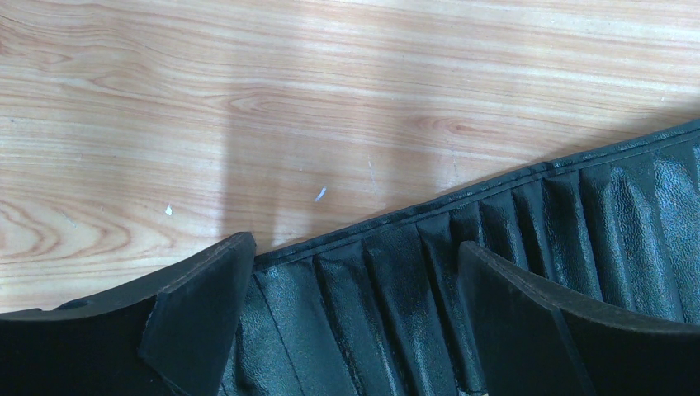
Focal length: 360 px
From where this photo was taken, how far away is pixel <137, 77>?
=> 0.141 m
Calculate the distance from pixel <499, 204> to pixel <271, 354>.
=> 0.118 m
What's the depth of pixel <679, 89> in this frame?
=> 0.149 m
Say how far pixel <679, 89> is from pixel <137, 77>.
=> 0.224 m
Less than 0.1 m between the lens and pixel <499, 204>?
=> nope
